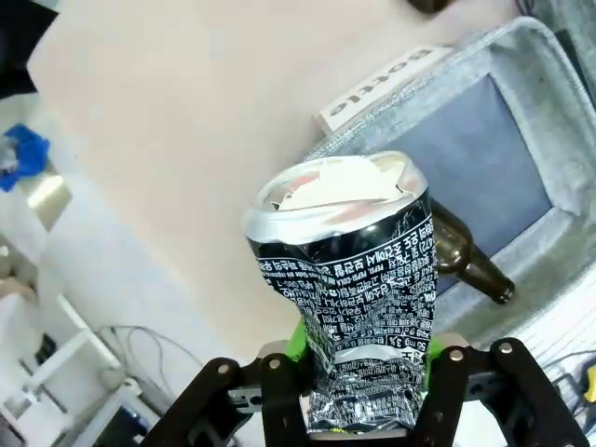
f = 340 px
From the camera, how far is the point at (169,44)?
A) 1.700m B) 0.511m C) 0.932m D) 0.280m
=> D)
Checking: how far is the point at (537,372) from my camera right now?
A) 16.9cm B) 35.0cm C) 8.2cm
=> C)
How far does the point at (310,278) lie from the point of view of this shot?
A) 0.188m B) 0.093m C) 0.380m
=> B)
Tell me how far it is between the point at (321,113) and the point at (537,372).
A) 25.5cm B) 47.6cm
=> A)
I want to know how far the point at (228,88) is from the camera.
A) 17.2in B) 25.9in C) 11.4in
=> C)
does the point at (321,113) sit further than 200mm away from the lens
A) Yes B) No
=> A)
